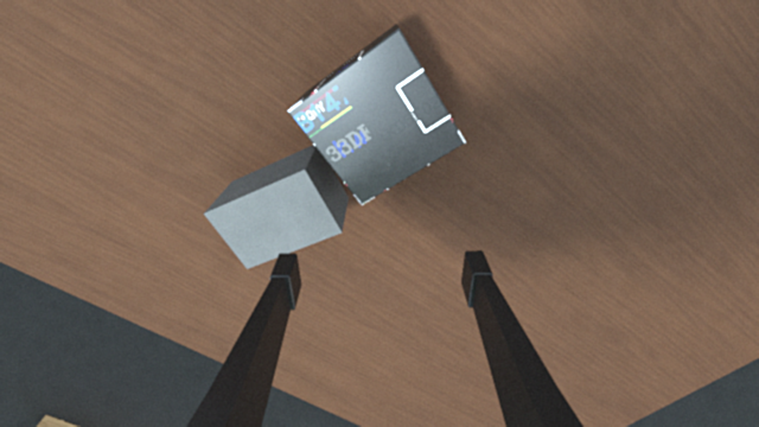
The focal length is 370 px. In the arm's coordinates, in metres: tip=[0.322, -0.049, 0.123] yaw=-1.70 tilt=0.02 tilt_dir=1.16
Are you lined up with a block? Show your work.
Block: at (280, 208)
Going straight down, the gripper lands at: (383, 162)
Gap right in the image: about -0.059 m
Gap up in the image: about -0.010 m
Image right, in the arm's axes = (cos(yaw), sin(yaw)) = (cos(-1.70), sin(-1.70)) = (-0.129, -0.992)
Image up, in the arm's axes = (-sin(yaw), cos(yaw)) = (0.992, -0.129)
Move = gap right * image right + gap up * image up = -0.059 * (-0.129, -0.992) + (-0.010) * (0.992, -0.129) = (-0.002, 0.060) m
Goal = tip + move = (0.322, -0.049) + (-0.002, 0.060) = (0.320, 0.011) m
Length of the move = sqrt((-0.002)^2 + 0.060^2) = 0.060 m
Lined up (within 0.02 m)? 0.060 >= 0.02, so no
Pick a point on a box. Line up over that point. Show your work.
Box: at (377, 118)
Going straight down, the gripper lands at: (383, 162)
Gap right in the image: about -0.003 m
Gap up in the image: about 0.043 m
Image right, in the arm's axes = (cos(yaw), sin(yaw)) = (cos(-1.70), sin(-1.70)) = (-0.129, -0.992)
Image up, in the arm's axes = (-sin(yaw), cos(yaw)) = (0.992, -0.129)
Move = gap right * image right + gap up * image up = -0.003 * (-0.129, -0.992) + 0.043 * (0.992, -0.129) = (0.043, -0.003) m
Goal = tip + move = (0.322, -0.049) + (0.043, -0.003) = (0.365, -0.052) m
Length of the move = sqrt(0.043^2 + (-0.003)^2) = 0.043 m
Lined up before the move (within 0.02 m)? 0.043 >= 0.02, so no
